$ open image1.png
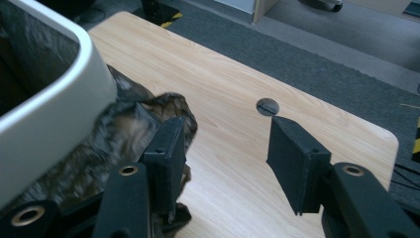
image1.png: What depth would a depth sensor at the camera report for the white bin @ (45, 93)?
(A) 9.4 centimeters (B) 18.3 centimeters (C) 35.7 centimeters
(A)
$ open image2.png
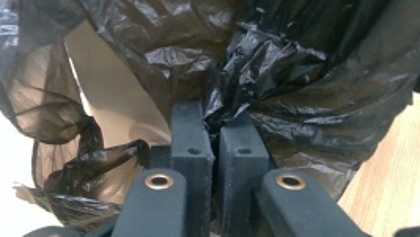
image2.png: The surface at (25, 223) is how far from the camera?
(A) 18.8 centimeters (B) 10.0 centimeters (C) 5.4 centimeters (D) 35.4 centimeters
(D)
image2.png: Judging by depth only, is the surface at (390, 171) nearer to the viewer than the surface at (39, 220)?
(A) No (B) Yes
(A)
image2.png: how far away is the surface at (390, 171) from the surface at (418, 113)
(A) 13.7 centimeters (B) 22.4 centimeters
(A)
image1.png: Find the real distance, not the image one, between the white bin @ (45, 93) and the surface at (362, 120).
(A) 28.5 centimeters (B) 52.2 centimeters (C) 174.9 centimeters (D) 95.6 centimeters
(B)
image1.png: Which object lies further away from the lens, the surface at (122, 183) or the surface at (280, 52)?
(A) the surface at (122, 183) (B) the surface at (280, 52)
(B)
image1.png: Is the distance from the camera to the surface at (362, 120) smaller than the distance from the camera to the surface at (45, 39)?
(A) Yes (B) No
(B)
